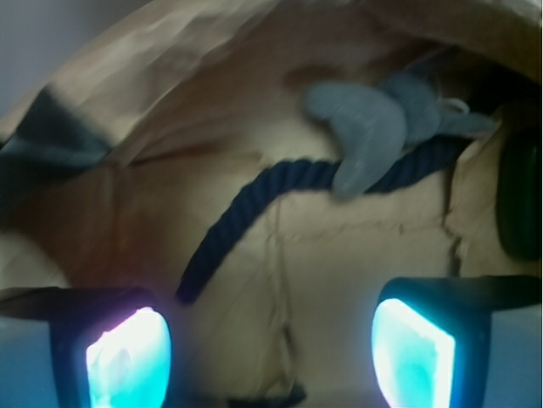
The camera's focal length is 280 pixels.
### What distance is there between the grey plush toy at x=377, y=127 and the point at x=179, y=184? Roughly is fine.
117 mm

### For this photo, is the point at x=321, y=172 or the grey plush toy at x=377, y=127 closer to the camera?
the grey plush toy at x=377, y=127

### What's the distance from my viewpoint to the point at x=179, y=184? Roughly is fine.
176 mm

### depth of the point at x=530, y=114
Roughly is fine.
132 mm

### Going by depth from the camera, is the point at x=286, y=303 the nearer one relative to the point at x=145, y=52? Answer yes or no.
no

### For this image, determine the depth of the point at x=238, y=249. Roughly is fine.
174 mm

### What depth would a depth sensor at the camera report for the point at x=186, y=36? Roughly is fine.
72 mm

